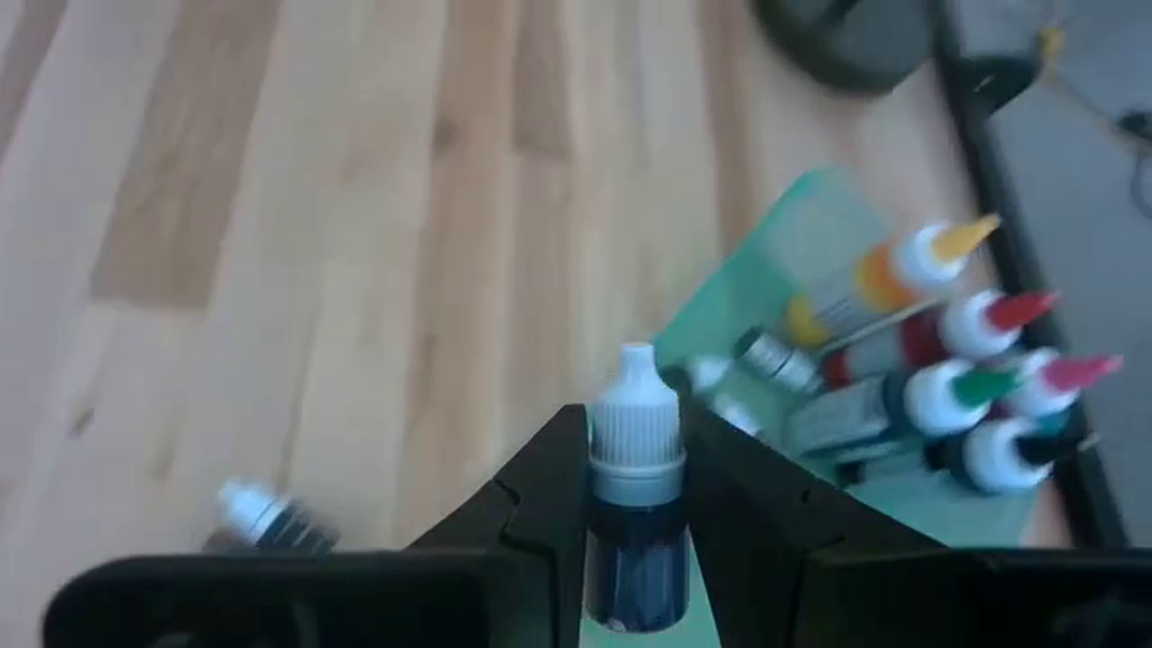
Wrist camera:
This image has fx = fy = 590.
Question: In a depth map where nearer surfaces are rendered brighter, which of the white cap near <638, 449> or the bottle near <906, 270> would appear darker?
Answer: the bottle

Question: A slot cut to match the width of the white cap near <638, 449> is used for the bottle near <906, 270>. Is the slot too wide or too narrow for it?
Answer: too narrow

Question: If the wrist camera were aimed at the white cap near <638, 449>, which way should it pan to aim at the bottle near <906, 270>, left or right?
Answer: right

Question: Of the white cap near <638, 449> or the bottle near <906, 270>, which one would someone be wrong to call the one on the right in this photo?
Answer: the white cap

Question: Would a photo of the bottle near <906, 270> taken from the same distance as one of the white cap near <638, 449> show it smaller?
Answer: no

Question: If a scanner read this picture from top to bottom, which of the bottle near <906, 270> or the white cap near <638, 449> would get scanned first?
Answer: the bottle

